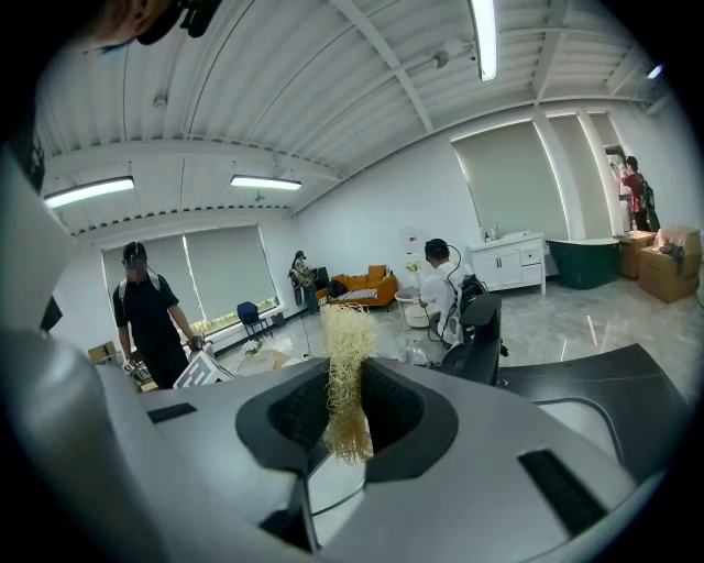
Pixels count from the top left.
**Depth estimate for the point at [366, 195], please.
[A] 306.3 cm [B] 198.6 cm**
A

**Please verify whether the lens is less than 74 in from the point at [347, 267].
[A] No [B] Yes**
A

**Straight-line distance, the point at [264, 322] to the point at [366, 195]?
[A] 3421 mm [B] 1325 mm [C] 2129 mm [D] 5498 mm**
A

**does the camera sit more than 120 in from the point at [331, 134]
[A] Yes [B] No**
B

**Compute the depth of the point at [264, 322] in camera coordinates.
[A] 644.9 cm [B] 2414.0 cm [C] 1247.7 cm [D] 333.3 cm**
D

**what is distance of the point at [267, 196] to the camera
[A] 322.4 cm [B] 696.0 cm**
A

